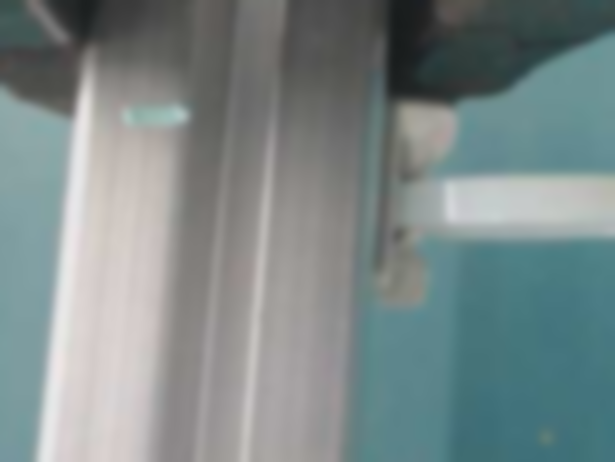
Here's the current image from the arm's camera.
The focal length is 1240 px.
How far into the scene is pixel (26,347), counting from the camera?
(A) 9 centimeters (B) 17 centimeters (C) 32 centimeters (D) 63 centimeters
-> C
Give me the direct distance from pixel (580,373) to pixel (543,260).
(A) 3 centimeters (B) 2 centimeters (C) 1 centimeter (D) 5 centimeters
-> A
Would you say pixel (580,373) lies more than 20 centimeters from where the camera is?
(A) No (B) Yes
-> B
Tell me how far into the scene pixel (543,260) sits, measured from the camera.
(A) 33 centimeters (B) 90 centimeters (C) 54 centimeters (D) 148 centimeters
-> A
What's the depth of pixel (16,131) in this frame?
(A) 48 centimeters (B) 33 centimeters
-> B
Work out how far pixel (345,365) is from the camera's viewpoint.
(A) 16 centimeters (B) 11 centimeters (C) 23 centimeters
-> B
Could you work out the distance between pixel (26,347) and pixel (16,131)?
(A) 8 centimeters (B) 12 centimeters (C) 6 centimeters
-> C
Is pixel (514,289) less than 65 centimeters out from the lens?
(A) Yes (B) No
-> A
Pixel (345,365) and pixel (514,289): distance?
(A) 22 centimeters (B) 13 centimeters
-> A
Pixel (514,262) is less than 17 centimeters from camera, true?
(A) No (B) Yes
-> A
